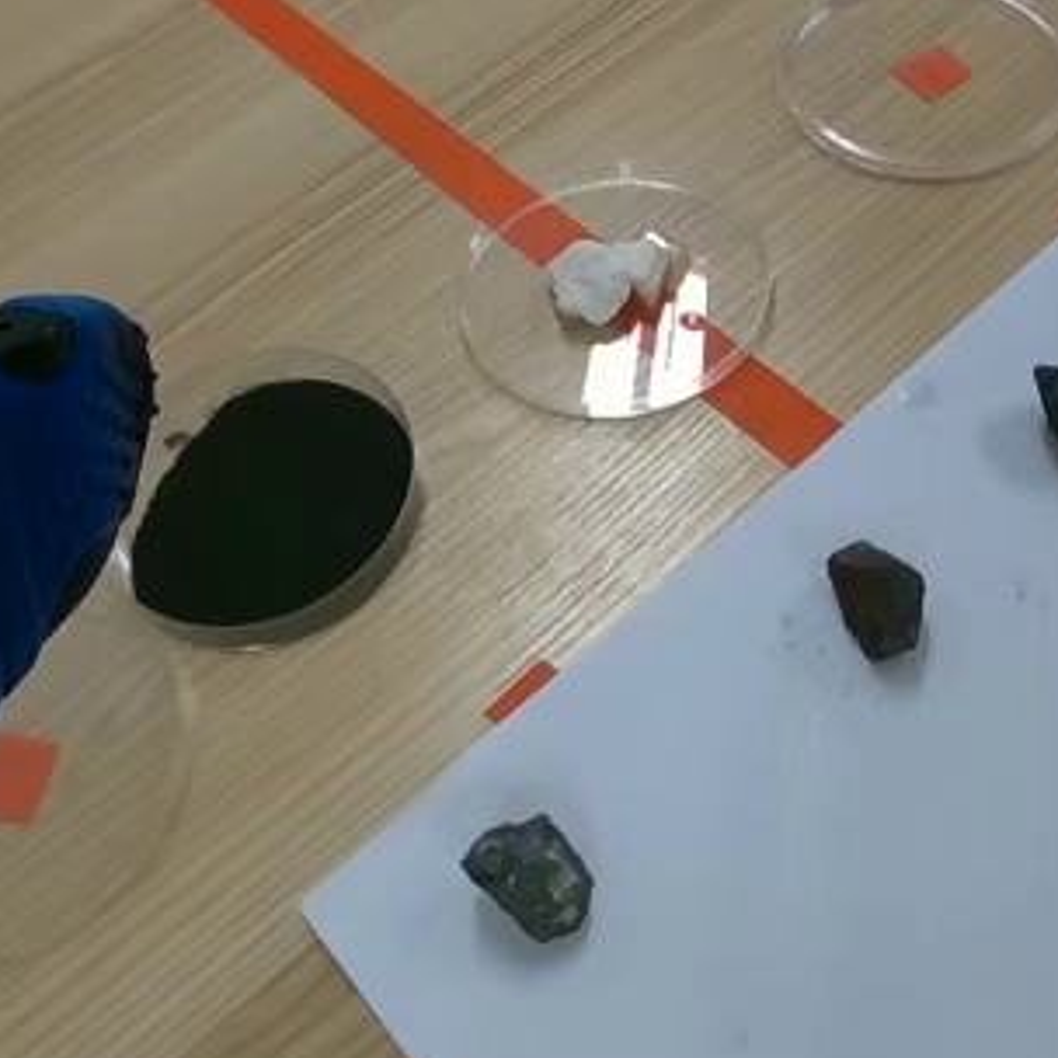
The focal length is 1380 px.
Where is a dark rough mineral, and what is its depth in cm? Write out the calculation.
Location: (520, 868)
Endpoints: (492, 831), (583, 922)
Apparent size = √((583 − 492)² + (922 − 831)²) = 129 px
Actual size ≈ 2.8 cm
Depth = focal length × actual size ÷ apparent size = 1380 × 2.8 ÷ 129 = 30.0 cm
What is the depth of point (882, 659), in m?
0.322
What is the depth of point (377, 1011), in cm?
29.0
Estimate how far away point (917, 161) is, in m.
0.416
